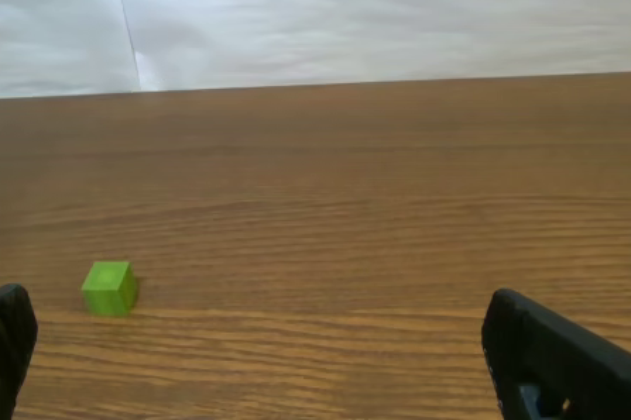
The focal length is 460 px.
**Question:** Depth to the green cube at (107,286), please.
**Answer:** 308 mm

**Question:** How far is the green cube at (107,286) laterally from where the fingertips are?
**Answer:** 110 mm to the left

